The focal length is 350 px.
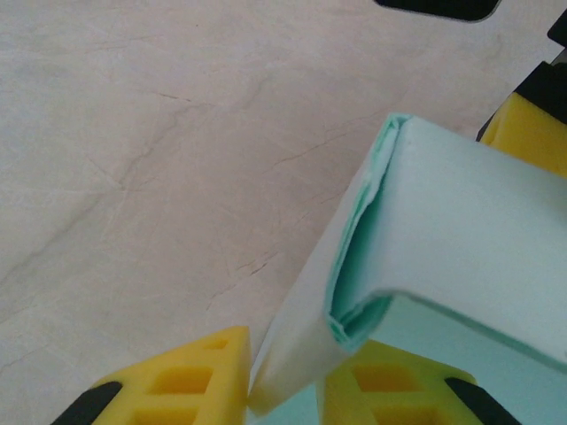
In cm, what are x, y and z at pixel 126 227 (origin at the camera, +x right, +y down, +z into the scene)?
(-6.4, 0.6, 14.6)

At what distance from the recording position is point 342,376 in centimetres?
6.5

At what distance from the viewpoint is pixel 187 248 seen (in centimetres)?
14.7

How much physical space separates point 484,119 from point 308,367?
26.0 centimetres

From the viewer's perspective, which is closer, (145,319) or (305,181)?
(145,319)

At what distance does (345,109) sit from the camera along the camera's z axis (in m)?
0.226

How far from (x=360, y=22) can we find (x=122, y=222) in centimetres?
26.8

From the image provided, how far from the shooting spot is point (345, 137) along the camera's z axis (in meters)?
0.210

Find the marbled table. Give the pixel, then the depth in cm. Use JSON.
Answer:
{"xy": [133, 133], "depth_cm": 17.6}

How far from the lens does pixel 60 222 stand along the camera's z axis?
0.464 feet

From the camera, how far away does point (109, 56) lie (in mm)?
205

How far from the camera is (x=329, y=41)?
0.271 m

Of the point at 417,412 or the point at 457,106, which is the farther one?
the point at 457,106

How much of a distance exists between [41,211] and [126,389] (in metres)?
0.112

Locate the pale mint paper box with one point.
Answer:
(461, 204)

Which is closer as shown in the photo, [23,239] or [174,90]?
[23,239]

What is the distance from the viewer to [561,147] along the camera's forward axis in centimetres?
9.8

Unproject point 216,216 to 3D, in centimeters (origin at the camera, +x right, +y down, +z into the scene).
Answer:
(-2.8, 0.1, 15.9)

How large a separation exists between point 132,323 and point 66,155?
3.46 inches
